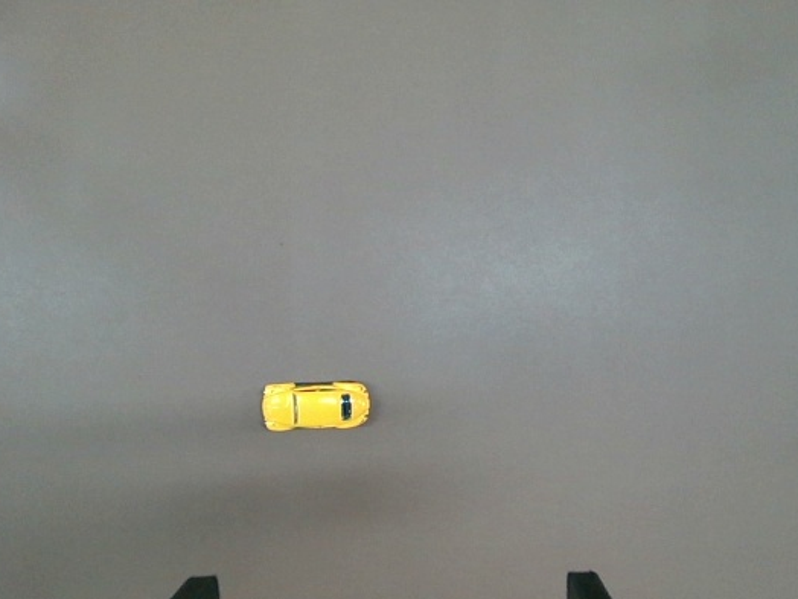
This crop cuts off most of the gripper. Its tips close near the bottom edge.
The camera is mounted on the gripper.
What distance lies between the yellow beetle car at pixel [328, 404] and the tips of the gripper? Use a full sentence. The Euclidean distance from the gripper fingertips to the yellow beetle car at pixel [328, 404] is 420 millimetres.
